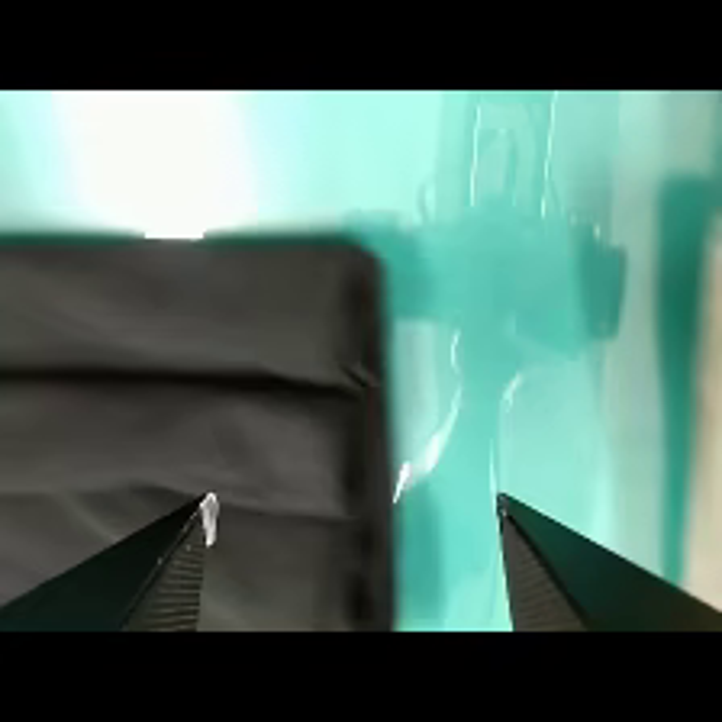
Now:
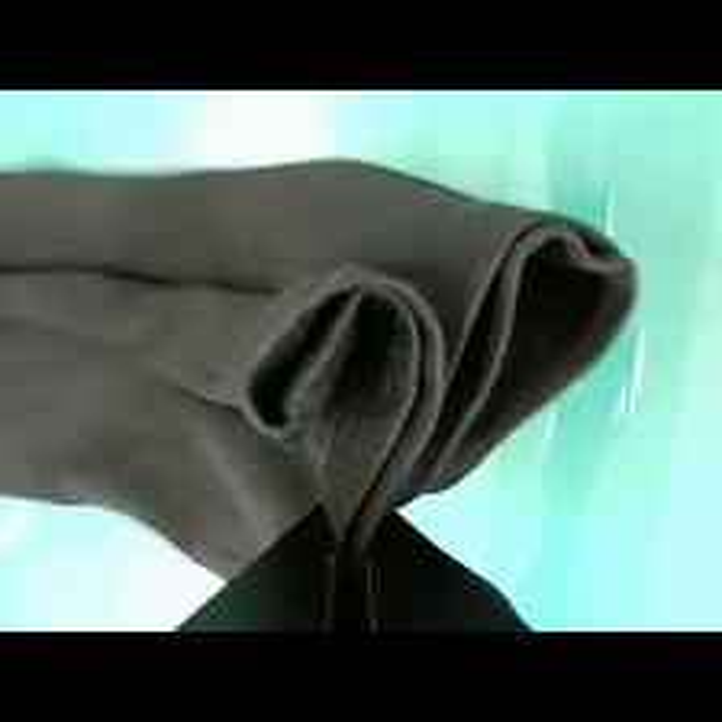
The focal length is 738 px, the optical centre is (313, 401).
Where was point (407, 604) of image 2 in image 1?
on the gripper
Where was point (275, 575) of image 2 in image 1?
on the gripper
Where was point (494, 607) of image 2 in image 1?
on the gripper
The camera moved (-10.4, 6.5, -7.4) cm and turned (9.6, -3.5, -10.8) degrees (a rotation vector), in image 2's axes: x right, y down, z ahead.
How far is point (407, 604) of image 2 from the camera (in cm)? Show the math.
Match in image 1: it moves with the camera, so can't triangulate
Depth by eye ≈ 13.4 cm
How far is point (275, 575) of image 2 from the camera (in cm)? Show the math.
Match in image 1: it moves with the camera, so can't triangulate
Depth by eye ≈ 14.6 cm
